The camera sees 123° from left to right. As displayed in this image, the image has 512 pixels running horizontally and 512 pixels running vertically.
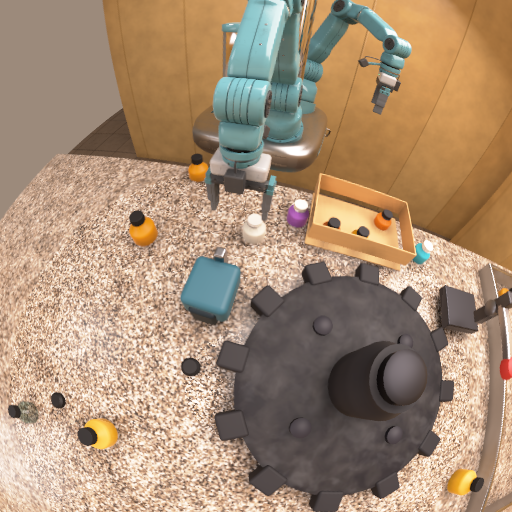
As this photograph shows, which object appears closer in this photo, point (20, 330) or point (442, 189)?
point (20, 330)

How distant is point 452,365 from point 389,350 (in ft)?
1.19

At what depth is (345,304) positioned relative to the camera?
0.43 m

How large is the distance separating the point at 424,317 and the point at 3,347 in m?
1.08

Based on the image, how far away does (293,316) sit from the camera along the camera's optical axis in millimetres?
416

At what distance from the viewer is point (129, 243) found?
0.53 m

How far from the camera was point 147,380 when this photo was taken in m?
0.37

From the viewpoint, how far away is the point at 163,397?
1.186ft

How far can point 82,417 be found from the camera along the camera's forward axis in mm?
309

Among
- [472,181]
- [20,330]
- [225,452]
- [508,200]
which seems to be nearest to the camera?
[225,452]

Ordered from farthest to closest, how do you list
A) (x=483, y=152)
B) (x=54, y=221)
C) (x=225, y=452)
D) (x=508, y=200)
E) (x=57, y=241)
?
1. (x=483, y=152)
2. (x=508, y=200)
3. (x=54, y=221)
4. (x=57, y=241)
5. (x=225, y=452)

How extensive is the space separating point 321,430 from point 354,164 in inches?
68.17

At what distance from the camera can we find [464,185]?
1329mm

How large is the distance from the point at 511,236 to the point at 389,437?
1638 millimetres

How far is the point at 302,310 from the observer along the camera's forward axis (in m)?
0.42

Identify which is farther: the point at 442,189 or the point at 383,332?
the point at 442,189

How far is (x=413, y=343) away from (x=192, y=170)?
68.5 cm

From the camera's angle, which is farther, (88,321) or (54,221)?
(54,221)

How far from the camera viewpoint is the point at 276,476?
0.865 feet

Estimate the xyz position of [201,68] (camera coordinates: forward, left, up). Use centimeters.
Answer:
(124.2, 36.8, 126.7)

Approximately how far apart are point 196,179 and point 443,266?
0.77 metres

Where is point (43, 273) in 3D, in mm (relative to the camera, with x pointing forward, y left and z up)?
(460, 566, -47)

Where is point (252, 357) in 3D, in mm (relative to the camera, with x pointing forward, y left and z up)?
(373, 6, -169)
